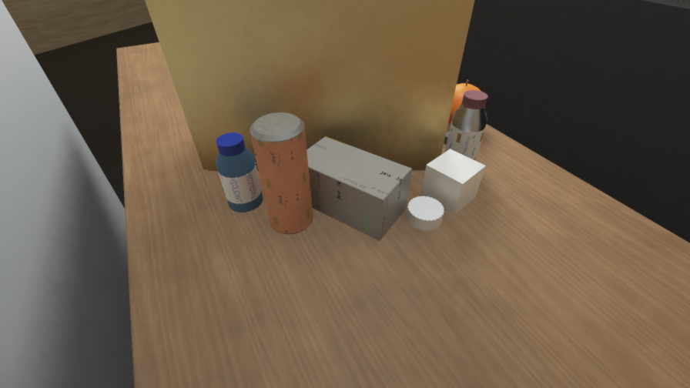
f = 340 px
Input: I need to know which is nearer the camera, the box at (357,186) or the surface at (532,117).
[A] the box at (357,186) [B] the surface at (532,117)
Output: [A]
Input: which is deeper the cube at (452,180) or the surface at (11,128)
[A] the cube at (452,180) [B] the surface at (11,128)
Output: [B]
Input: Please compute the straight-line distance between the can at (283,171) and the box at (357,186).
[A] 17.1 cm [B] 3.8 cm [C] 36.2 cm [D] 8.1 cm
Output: [D]
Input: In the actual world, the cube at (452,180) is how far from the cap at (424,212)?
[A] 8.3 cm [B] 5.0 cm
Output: [B]
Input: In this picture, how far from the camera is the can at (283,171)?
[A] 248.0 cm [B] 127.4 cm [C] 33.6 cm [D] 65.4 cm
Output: [C]
